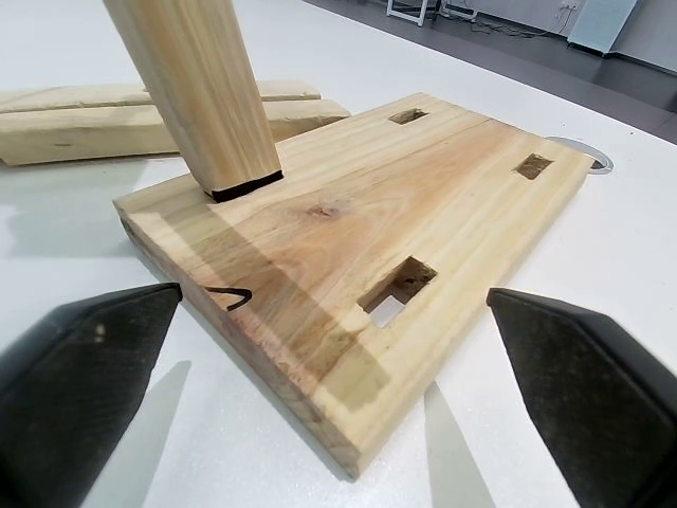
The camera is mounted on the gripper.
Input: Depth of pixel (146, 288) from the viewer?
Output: Around 85 millimeters.
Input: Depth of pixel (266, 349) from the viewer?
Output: Around 93 millimeters.
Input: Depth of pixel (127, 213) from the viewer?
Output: Around 130 millimeters.
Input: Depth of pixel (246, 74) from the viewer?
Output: Around 118 millimeters.
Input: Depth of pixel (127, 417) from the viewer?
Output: Around 77 millimeters.
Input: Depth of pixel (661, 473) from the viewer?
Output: Around 47 millimeters.
